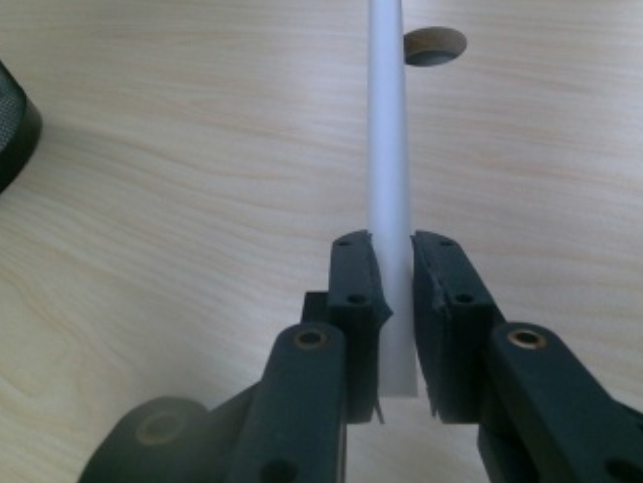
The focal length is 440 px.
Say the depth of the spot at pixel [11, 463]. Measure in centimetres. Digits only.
17.7
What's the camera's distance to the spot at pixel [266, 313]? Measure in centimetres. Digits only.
19.1
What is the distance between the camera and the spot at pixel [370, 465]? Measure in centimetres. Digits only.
14.6
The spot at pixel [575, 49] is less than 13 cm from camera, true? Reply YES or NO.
NO
